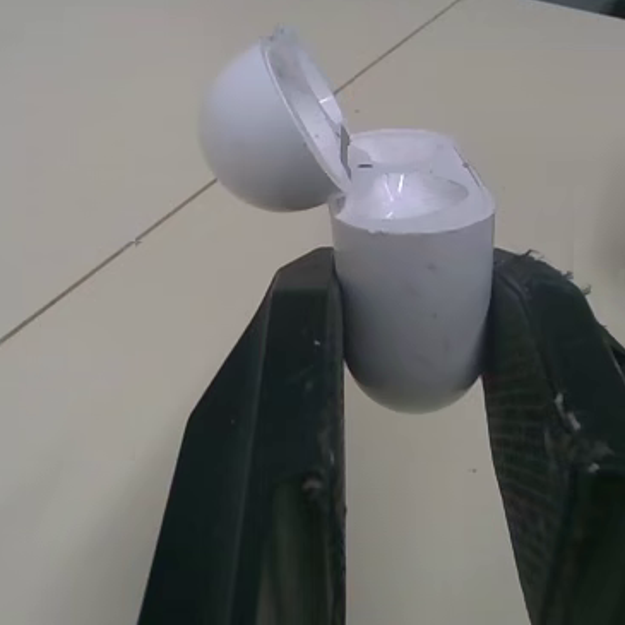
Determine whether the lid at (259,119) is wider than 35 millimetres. Nope
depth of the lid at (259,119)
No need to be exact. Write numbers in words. Seventy-nine millimetres
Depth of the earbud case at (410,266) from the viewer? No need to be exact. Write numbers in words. Seventy-five millimetres
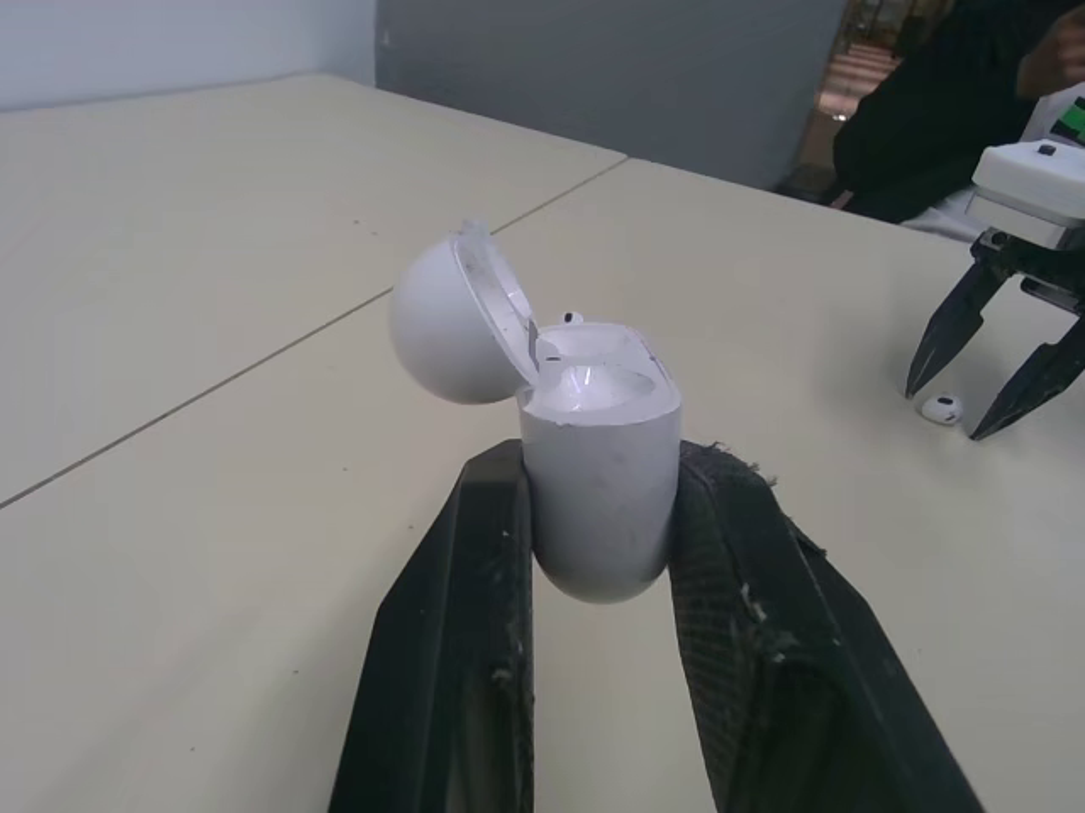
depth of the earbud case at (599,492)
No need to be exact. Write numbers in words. Seventy-six millimetres
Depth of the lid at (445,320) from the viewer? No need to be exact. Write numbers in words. Eighty millimetres
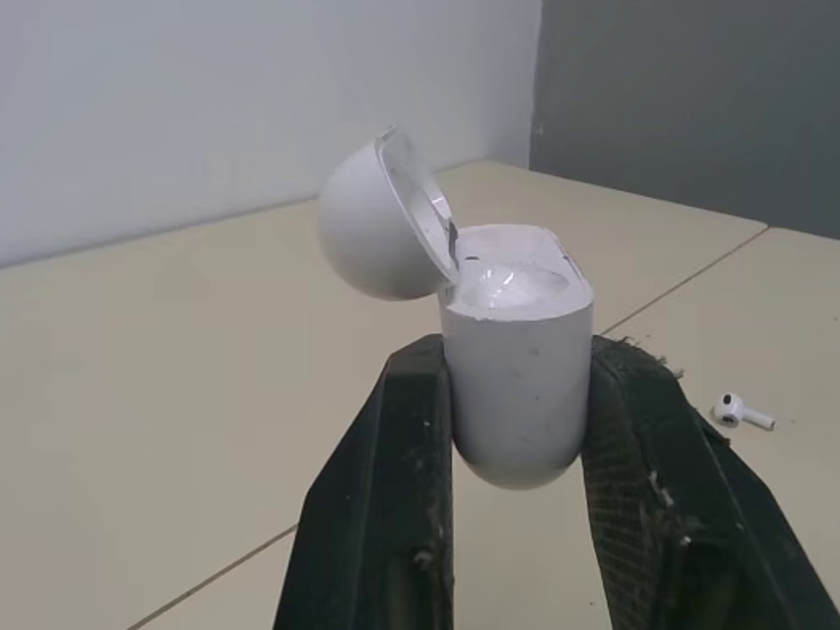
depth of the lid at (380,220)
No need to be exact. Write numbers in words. Seventy-five millimetres
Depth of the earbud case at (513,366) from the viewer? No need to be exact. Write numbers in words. Seventy-seven millimetres
